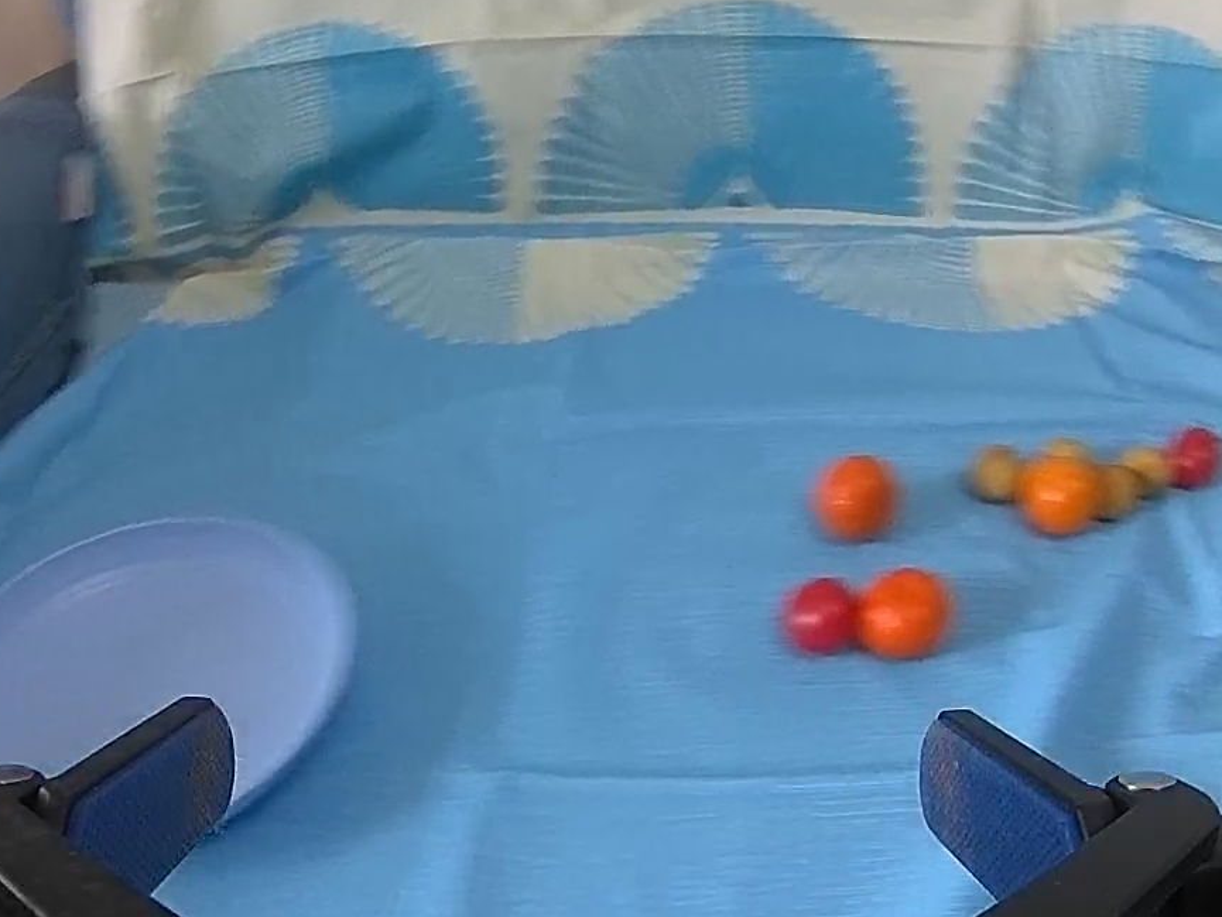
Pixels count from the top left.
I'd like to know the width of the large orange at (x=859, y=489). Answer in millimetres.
~39 millimetres.
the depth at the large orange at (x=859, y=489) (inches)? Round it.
~18 inches.
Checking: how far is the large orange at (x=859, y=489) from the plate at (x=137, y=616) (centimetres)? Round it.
~33 centimetres.
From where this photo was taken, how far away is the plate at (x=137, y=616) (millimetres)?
~450 millimetres.
